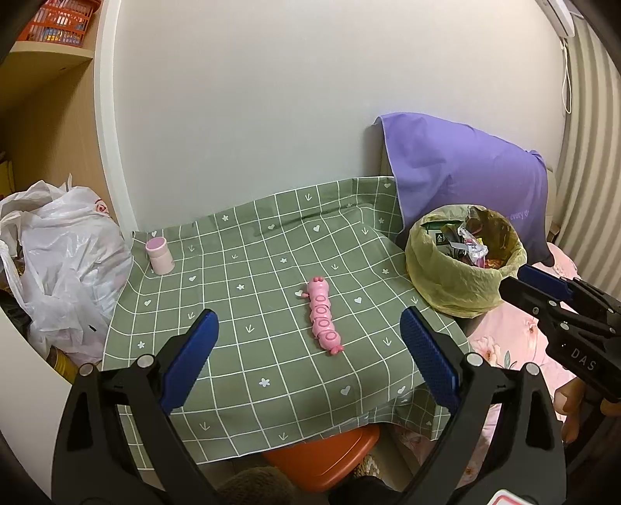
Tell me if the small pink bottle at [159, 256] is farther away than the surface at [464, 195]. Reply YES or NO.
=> NO
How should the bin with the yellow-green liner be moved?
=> Keep it upright so nothing spills.
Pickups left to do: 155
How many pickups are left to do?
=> 155 pickups
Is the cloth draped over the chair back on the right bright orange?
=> No, it's purple.
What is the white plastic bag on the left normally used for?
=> Carrying or holding items.
